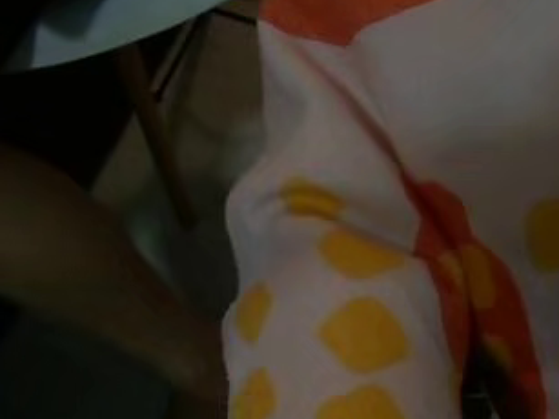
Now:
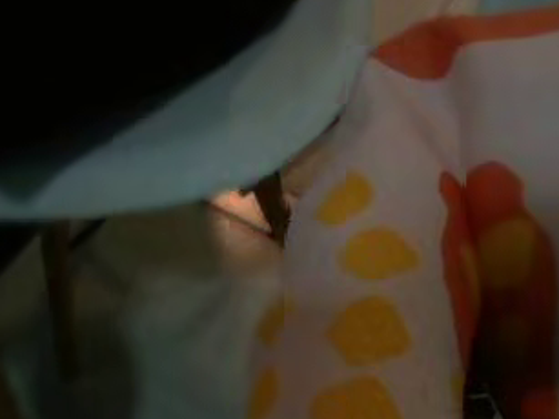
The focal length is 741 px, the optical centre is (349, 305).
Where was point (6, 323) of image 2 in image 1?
[125, 188]
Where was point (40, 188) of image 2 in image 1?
[89, 24]
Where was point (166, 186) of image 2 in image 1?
out of view
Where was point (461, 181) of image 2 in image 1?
moved
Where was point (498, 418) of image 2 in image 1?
on the gripper
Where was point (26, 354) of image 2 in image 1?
[146, 212]
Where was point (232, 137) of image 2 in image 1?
out of view
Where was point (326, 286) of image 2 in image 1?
moved
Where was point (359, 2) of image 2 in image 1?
out of view
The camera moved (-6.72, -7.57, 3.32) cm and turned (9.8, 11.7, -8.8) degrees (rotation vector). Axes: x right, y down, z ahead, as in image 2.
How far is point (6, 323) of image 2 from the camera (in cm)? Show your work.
Match in image 1: (125, 188)
Lens distortion: small
Corrected for the turn = (125, 188) rotated by (-9.8, -11.7, 8.8) degrees = (-35, 264)
Parallax in y = 264 − 323 = -59 px
Pixels from centre = 264 − 305 = -41 px
Depth = (focal length × move down − pixels from centre × move ahead) / parallax = (741 × (-7.57) − (-41) × 3.32) / (-59) = (-5609.37 − (-136.12)) / (-59) = -5473.25 / (-59) = 92.8 cm
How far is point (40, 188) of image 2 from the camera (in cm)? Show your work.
Match in image 1: (89, 24)
Lens distortion: small
Corrected for the turn = (89, 24) rotated by (-9.8, -11.7, 8.8) degrees = (-36, 94)
Parallax in y = 94 − 188 = -94 px
Pixels from centre = 94 − 305 = -211 px
Depth = (focal length × move down − pixels from centre × move ahead) / parallax = (741 × (-7.57) − (-211) × 3.32) / (-94) = (-5609.37 − (-700.52)) / (-94) = -4908.85 / (-94) = 52.2 cm
